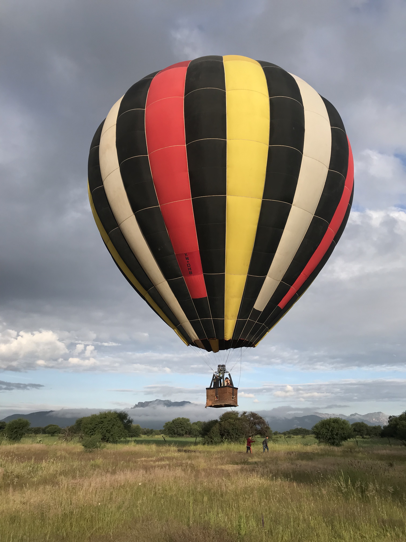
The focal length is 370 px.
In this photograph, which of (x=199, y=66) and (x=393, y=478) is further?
(x=199, y=66)

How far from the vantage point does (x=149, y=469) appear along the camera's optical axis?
13.9 meters

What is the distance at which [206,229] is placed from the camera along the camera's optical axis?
1370cm

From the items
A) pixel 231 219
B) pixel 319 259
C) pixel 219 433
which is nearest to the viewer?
pixel 231 219

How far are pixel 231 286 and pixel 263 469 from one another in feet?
23.0

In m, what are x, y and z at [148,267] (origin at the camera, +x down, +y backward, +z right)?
(-0.15, -14.88, -2.20)

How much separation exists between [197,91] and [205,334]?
9600mm

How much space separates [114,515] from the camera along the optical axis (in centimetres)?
783

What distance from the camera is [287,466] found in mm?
14617

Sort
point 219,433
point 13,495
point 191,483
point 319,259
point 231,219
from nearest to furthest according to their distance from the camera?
point 13,495
point 191,483
point 231,219
point 319,259
point 219,433

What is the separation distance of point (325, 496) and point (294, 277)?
8205 mm

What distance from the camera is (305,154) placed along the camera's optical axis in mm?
14516

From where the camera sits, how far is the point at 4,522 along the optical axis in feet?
23.9

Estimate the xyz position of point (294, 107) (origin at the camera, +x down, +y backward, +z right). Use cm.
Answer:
(-657, -1481, 367)

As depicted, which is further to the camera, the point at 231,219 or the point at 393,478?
the point at 231,219

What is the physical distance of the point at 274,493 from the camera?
31.7 ft

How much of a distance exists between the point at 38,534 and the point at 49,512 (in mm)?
1268

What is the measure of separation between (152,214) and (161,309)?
404 centimetres

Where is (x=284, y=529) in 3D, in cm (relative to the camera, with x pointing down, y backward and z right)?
(479, -685, 150)

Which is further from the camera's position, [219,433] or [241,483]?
[219,433]

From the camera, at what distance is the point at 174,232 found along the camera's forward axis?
553 inches

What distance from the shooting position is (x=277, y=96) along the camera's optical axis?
14.8 m

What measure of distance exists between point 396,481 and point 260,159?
36.8ft
